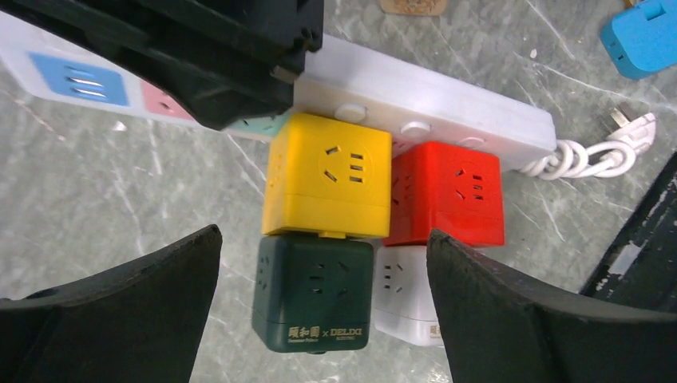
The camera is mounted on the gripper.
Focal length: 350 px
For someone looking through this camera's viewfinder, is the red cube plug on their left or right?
right
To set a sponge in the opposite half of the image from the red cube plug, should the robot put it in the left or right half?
left
